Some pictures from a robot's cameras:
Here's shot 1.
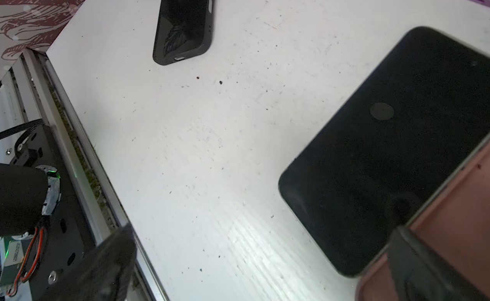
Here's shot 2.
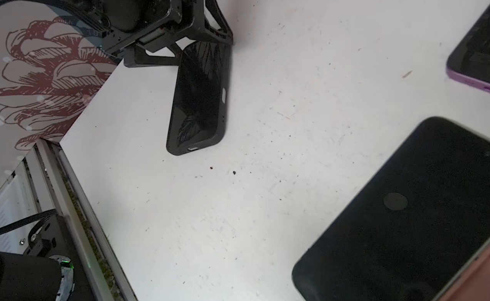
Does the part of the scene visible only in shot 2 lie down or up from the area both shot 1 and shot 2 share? up
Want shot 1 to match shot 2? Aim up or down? up
